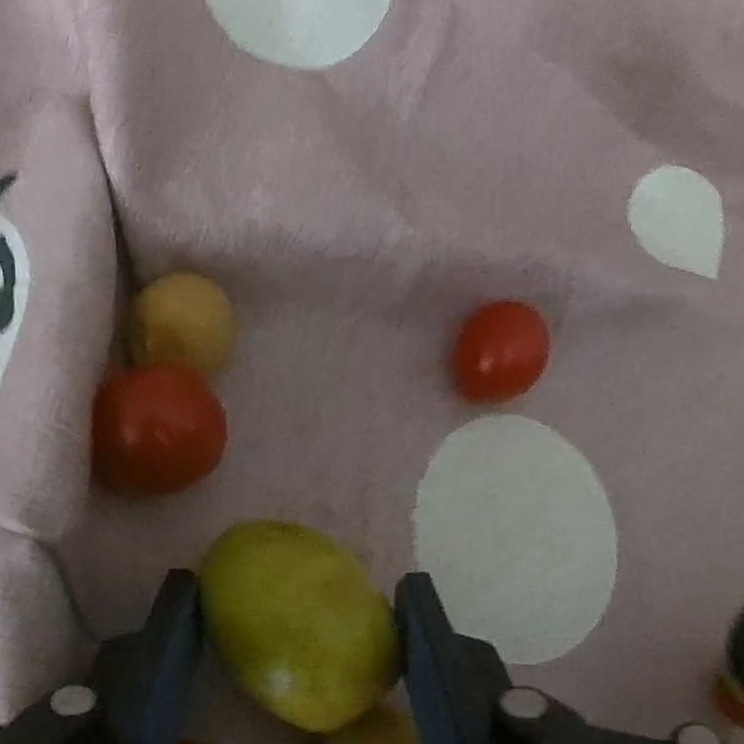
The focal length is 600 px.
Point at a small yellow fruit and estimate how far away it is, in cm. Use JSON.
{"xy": [182, 318], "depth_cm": 12.8}
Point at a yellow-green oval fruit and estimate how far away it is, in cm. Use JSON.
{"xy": [301, 626], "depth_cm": 10.1}
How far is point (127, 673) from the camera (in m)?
0.085
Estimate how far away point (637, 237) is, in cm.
21.2
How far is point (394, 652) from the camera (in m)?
0.106
